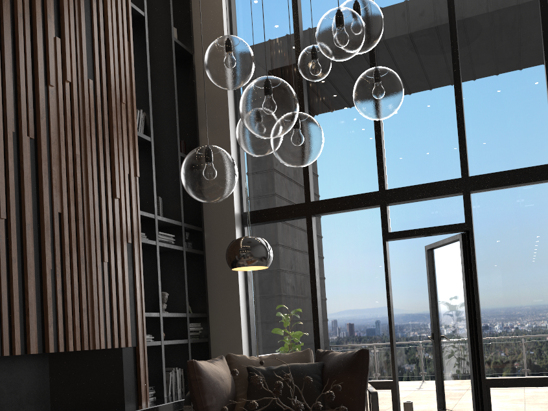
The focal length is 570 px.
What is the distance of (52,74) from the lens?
4.72 meters

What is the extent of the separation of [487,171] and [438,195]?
0.53 m

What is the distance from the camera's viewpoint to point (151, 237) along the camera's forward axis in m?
5.94

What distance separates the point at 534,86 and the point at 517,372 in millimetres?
2855

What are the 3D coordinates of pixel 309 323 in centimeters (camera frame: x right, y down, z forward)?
(41, 134, 639)

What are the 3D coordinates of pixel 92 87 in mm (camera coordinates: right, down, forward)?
(-1570, -1007, 5170)

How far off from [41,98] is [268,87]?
2.88m

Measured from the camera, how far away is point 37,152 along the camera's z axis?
14.6 ft

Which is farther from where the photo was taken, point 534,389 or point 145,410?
point 534,389

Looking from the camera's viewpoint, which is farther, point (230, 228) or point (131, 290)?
point (230, 228)

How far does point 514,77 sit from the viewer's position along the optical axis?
601cm

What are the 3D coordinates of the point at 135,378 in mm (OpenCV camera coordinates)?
(-1270, 1563, 4992)

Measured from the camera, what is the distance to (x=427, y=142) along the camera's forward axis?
20.5 ft

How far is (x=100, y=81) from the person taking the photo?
5.30m

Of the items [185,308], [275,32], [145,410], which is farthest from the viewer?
[275,32]

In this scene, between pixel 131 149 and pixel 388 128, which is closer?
pixel 131 149

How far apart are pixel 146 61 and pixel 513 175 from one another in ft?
13.0

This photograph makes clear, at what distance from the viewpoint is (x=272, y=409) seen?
4.34 metres

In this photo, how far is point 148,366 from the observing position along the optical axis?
5682mm

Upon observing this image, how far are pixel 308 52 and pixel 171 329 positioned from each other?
4173mm

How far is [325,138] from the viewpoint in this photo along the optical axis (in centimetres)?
673

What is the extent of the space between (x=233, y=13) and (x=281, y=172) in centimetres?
211

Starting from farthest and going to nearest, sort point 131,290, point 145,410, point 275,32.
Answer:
point 275,32
point 131,290
point 145,410
